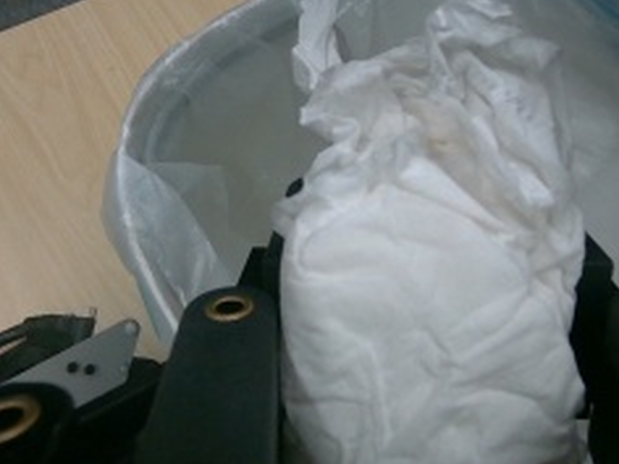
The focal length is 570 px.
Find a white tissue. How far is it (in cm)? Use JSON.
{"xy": [428, 224], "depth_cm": 7.7}
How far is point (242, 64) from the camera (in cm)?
21.4
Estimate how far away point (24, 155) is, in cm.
44.5
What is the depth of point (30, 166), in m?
0.441
